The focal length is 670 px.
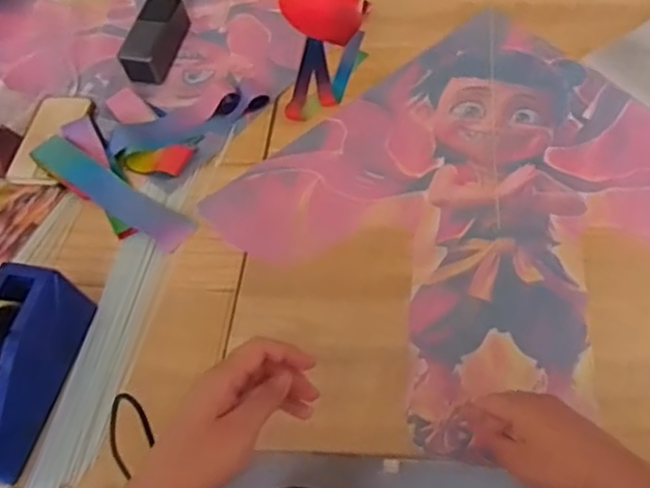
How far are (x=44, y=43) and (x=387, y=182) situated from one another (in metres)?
0.58

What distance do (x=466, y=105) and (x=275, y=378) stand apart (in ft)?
1.70

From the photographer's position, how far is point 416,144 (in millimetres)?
856

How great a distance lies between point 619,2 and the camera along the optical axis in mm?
931

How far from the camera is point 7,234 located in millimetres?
851

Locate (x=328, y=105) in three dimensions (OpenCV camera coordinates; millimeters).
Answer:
(5, -187, 909)

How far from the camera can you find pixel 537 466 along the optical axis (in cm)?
52.0

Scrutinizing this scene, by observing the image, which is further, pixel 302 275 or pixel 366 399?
pixel 302 275

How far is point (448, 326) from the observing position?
2.372 ft

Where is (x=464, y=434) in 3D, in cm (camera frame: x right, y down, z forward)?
(13.9, 19.0, 65.5)

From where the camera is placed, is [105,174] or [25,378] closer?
[25,378]

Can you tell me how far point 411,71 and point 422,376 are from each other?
0.44 metres

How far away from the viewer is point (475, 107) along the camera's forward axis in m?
0.88

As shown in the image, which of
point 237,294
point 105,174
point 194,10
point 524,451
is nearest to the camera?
point 524,451

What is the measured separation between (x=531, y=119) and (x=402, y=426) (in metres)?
0.44

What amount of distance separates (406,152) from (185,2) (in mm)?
441

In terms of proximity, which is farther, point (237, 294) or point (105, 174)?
point (105, 174)

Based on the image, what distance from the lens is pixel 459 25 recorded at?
948 mm

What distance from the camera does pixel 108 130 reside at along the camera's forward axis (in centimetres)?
91.8

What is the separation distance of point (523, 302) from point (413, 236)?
5.87 inches

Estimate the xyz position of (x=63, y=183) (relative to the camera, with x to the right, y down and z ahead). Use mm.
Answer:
(-326, -76, 880)

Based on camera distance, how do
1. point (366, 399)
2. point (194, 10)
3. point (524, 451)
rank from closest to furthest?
1. point (524, 451)
2. point (366, 399)
3. point (194, 10)

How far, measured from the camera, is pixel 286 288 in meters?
0.78
